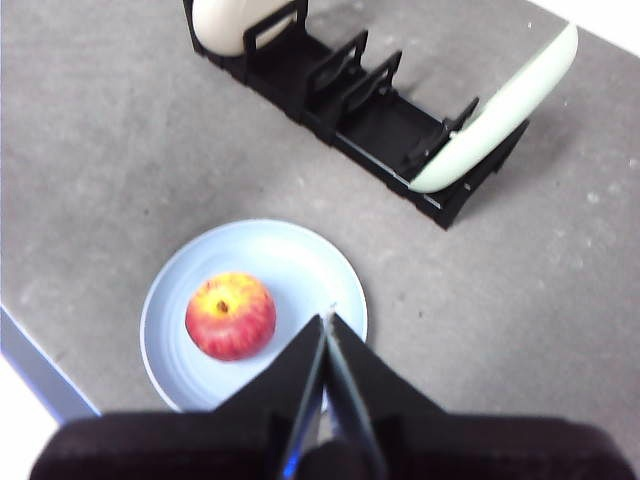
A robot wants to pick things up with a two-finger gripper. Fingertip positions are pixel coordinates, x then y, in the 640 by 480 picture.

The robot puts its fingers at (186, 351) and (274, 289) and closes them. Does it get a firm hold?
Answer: Yes

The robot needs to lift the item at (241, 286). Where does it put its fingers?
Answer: [[179, 341], [281, 299]]

